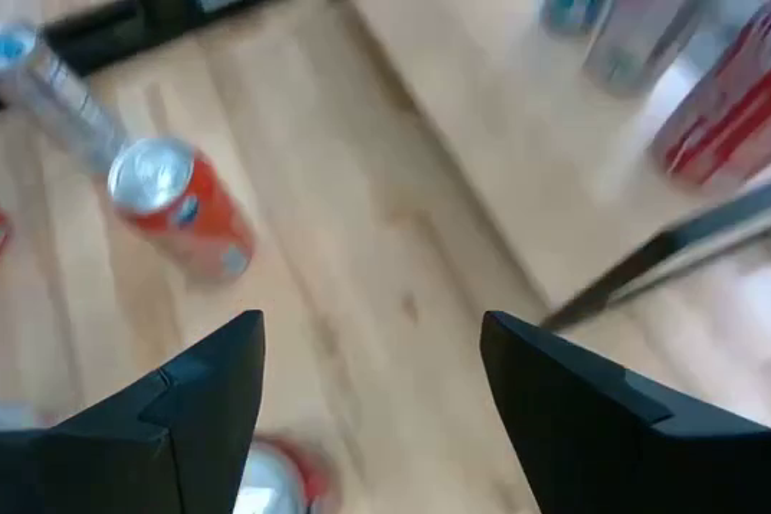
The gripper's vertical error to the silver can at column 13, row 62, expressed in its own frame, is 67 millimetres up.
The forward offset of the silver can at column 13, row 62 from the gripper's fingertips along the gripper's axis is 251 millimetres.
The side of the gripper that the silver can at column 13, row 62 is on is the left.
